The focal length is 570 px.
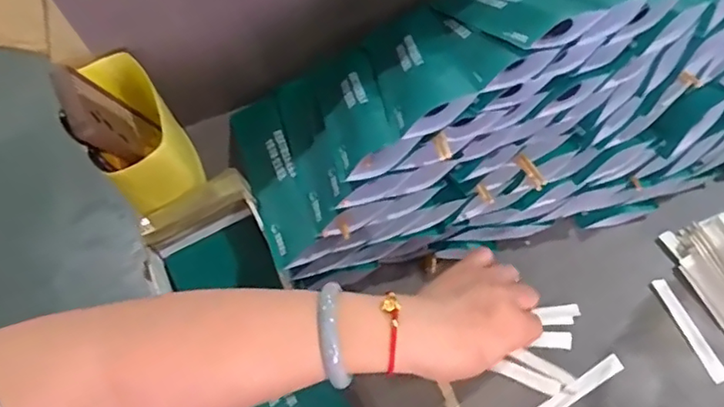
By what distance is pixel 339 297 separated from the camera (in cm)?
39.4

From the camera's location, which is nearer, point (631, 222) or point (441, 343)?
point (441, 343)

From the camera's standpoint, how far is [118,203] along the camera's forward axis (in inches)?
63.63

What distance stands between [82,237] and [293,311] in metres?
1.436

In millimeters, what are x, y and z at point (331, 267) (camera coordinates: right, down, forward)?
(-24, 52, 485)

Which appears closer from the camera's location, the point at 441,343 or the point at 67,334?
the point at 67,334

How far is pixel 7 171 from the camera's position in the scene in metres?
1.583

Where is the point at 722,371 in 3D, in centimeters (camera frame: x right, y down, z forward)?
(29.0, 13.5, 43.5)

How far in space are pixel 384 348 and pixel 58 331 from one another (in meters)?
0.187

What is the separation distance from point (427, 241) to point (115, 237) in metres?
1.372

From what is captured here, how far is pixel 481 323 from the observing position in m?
0.381

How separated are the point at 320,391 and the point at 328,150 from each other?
20.1cm

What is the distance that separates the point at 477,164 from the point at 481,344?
0.144 m

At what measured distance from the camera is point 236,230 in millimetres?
546

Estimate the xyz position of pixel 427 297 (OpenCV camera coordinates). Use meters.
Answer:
(0.048, 0.067, 0.408)

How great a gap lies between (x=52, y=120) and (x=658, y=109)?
1483 millimetres

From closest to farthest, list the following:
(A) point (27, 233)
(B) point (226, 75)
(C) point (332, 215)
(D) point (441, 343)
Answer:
(D) point (441, 343)
(C) point (332, 215)
(B) point (226, 75)
(A) point (27, 233)

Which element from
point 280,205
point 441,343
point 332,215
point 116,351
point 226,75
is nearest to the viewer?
point 116,351

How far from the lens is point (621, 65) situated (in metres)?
0.426

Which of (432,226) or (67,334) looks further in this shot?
(432,226)

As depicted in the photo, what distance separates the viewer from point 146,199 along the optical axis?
529 millimetres

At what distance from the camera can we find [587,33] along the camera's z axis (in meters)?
0.411

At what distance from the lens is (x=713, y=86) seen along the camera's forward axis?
1.450 feet
